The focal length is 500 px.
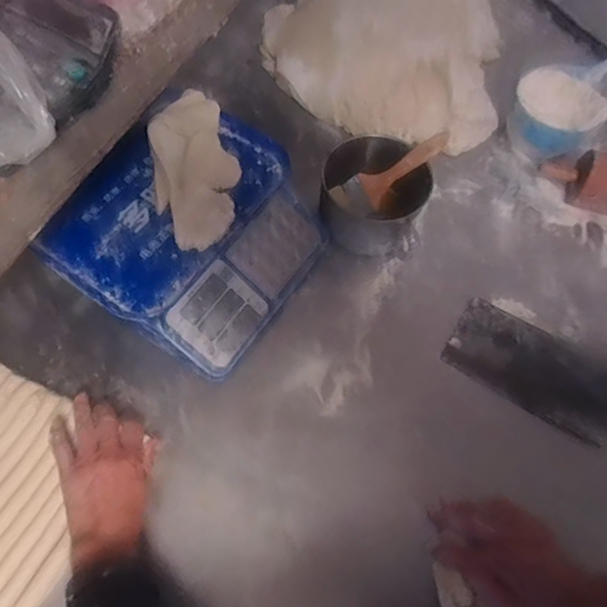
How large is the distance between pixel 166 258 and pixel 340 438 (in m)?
0.299

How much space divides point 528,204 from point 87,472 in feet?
2.332

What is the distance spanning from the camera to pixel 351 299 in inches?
27.27

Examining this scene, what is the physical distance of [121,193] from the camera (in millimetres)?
621

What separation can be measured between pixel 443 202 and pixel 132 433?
1.798ft

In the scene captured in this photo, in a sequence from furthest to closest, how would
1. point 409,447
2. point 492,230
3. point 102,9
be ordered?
point 492,230 > point 409,447 > point 102,9

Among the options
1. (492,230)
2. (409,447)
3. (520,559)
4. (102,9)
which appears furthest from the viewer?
(492,230)

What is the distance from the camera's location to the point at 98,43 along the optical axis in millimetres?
353

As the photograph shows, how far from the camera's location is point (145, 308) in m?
0.552

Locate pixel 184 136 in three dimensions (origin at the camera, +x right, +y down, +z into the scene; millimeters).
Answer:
(-151, -212, 626)

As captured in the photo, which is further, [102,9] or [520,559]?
[520,559]

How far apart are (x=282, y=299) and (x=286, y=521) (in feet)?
0.874

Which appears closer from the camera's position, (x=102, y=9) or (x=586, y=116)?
(x=102, y=9)

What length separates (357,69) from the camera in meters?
0.790

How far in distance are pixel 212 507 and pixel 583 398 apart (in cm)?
47.1

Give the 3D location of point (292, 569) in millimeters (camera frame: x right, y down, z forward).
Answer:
(-13, 289, 548)

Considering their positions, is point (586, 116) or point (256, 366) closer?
point (256, 366)

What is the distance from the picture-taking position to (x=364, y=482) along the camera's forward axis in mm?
591

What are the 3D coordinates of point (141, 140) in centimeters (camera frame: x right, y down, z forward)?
(-21.6, -21.6, 65.0)

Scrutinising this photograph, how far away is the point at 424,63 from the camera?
79.1 cm

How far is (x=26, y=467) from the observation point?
1.818ft

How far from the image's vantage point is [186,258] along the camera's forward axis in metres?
0.579

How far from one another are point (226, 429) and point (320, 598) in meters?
0.206
